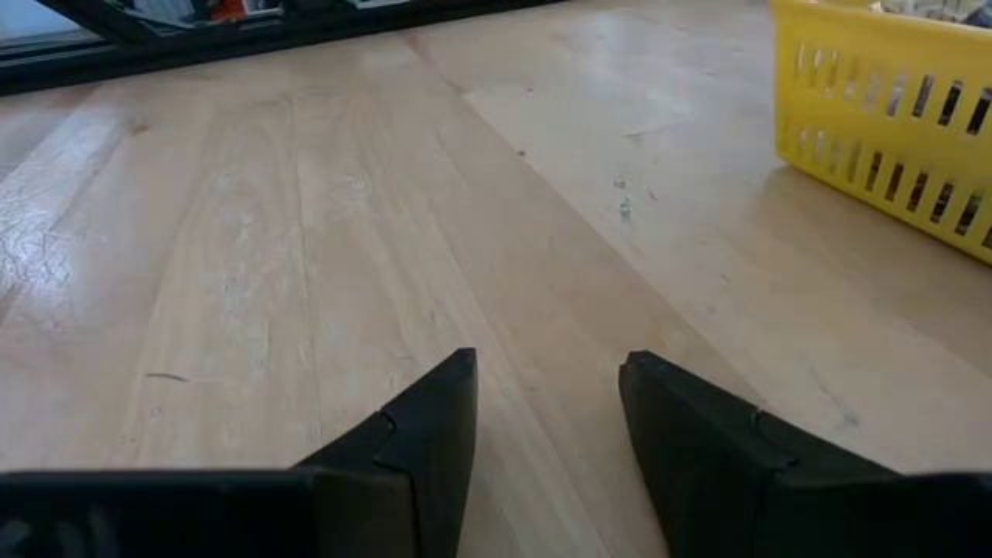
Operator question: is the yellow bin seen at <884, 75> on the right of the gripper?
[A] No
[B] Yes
[B] Yes

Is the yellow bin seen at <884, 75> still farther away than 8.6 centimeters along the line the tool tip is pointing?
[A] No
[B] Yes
[A] No

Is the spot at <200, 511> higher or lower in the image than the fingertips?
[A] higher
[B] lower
[B] lower

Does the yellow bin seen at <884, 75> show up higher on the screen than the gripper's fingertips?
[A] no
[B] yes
[B] yes

